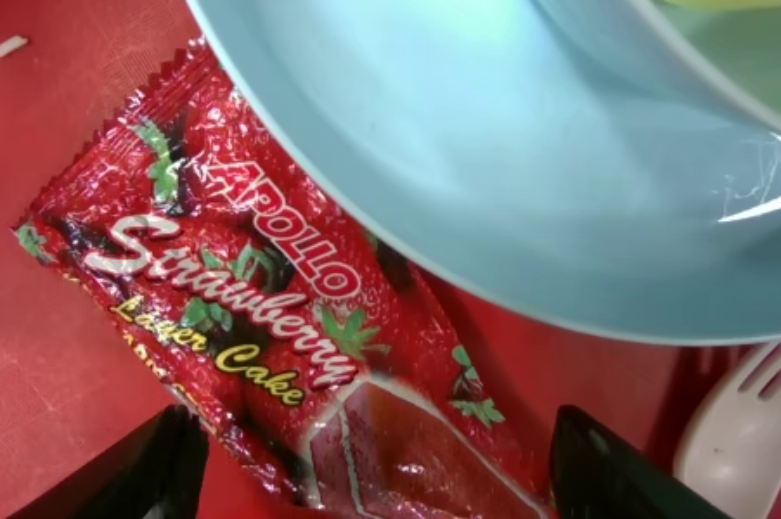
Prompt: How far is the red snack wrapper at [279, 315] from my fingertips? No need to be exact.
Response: 1 in

